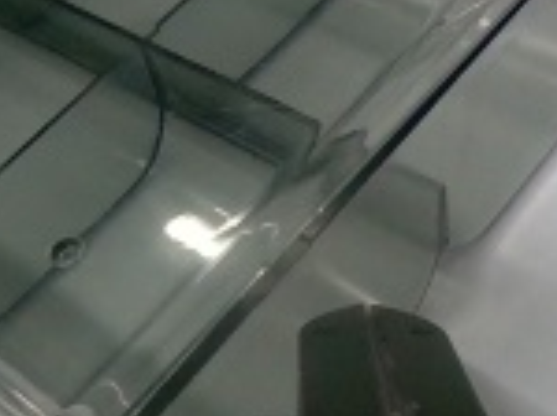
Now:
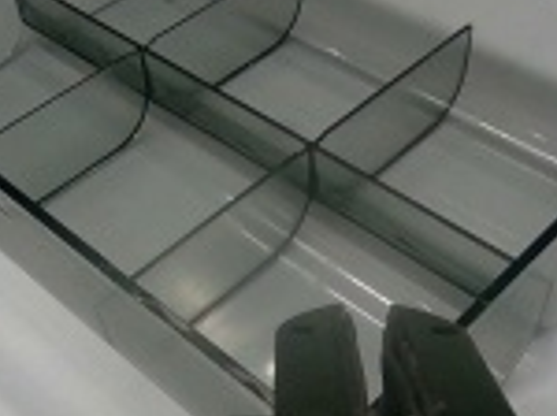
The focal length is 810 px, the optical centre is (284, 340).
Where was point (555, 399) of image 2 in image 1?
[485, 335]
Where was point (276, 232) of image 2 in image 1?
[136, 163]
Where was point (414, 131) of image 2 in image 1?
[299, 9]
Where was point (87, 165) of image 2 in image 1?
out of view
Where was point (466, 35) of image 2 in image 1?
out of view
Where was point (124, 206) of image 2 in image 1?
out of view
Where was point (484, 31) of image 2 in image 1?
out of view
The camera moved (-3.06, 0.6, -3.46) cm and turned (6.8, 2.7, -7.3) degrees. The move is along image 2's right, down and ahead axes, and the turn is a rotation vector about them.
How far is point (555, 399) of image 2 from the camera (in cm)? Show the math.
Same point in image 1: (485, 335)
Lens distortion: small
With the camera's turn undone = (485, 335) rotated by (-6.8, -2.7, 7.3) degrees = (439, 454)
Disparity in x = 439 - 555 = -116 px
Pixels from centre = 439 - 284 = 155 px
Depth = (focal length * move right - pixels from centre * move ahead) / disparity = (810 * (-3.06) - 155 * (-3.46)) / (-116) = (-2478.6 - (-536.3)) / (-116) = -1942.3 / (-116) = 16.7 cm
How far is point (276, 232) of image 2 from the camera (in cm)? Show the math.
Same point in image 1: (136, 163)
Lens distortion: small
With the camera's turn undone = (136, 163) rotated by (-6.8, -2.7, 7.3) degrees = (117, 241)
Disparity in x = 117 - 276 = -159 px
Pixels from centre = 117 - 284 = -167 px
Depth = (focal length * move right - pixels from centre * move ahead) / disparity = (810 * (-3.06) - (-167) * (-3.46)) / (-159) = (-2478.6 - 577.82) / (-159) = -3056.42 / (-159) = 19.2 cm
